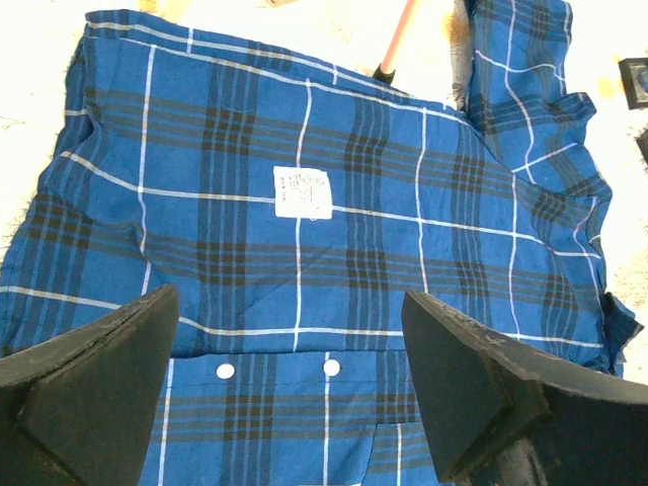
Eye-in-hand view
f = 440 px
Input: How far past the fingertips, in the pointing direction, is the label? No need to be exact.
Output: 19 centimeters
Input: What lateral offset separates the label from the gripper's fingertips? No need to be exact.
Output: right by 1 centimeter
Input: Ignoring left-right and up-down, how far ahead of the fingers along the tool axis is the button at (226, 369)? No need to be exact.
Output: 6 centimeters
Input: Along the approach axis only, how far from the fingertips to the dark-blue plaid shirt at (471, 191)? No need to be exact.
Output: 25 centimeters
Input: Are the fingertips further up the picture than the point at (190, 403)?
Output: yes
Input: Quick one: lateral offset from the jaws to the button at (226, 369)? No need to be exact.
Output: left by 5 centimeters
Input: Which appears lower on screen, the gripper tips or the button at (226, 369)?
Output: the button at (226, 369)
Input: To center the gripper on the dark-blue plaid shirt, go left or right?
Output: right
